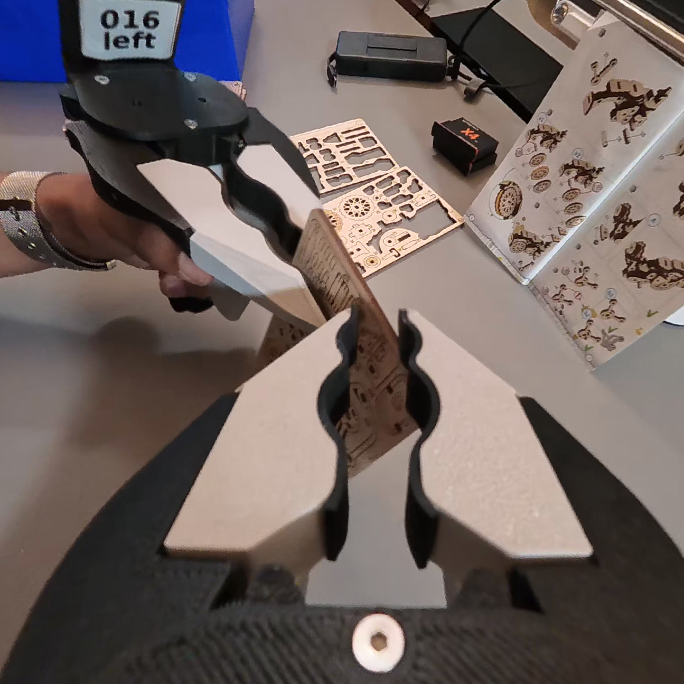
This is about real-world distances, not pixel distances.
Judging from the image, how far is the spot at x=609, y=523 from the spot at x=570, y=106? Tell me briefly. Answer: Approximately 12.1 inches.
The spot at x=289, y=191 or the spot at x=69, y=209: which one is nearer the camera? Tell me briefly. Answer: The spot at x=289, y=191, it seems.
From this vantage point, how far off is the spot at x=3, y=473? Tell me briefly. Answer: Approximately 11.3 inches.
